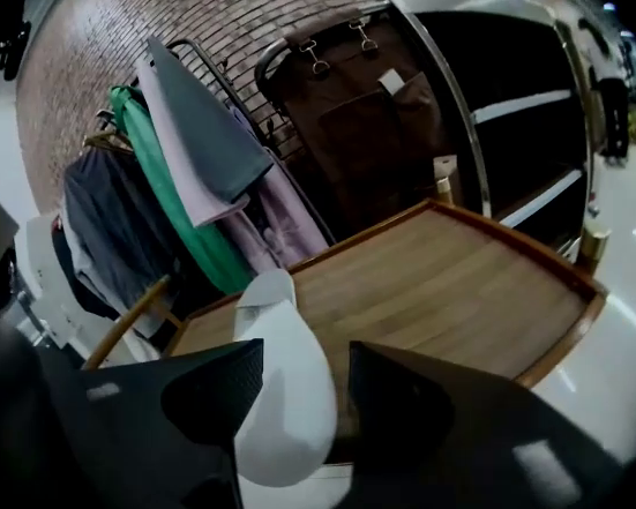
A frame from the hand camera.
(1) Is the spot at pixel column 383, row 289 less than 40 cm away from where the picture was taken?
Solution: yes
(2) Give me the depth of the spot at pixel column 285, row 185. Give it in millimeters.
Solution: about 389 mm
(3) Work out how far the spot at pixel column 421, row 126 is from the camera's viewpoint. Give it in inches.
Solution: about 9.7 in
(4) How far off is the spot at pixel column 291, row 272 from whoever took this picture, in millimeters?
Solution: about 360 mm
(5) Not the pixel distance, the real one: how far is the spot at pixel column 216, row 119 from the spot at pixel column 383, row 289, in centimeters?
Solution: about 37.8 cm
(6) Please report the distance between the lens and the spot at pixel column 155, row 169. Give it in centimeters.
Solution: about 27.8 cm
